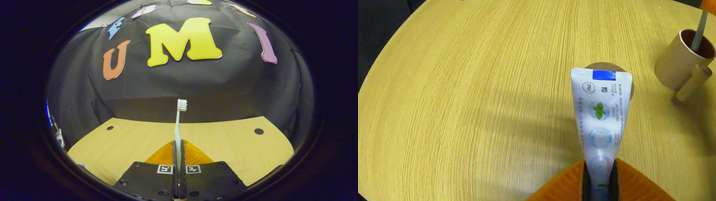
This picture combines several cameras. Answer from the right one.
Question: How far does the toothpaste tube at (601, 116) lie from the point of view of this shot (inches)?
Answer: Approximately 4.6 inches

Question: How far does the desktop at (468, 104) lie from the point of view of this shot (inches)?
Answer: Approximately 11.9 inches

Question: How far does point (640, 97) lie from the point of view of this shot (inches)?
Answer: Approximately 11.2 inches

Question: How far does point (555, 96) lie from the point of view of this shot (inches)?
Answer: Approximately 11.7 inches

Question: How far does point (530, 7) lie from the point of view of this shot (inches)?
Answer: Approximately 15.9 inches

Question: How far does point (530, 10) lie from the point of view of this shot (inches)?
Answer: Approximately 15.7 inches

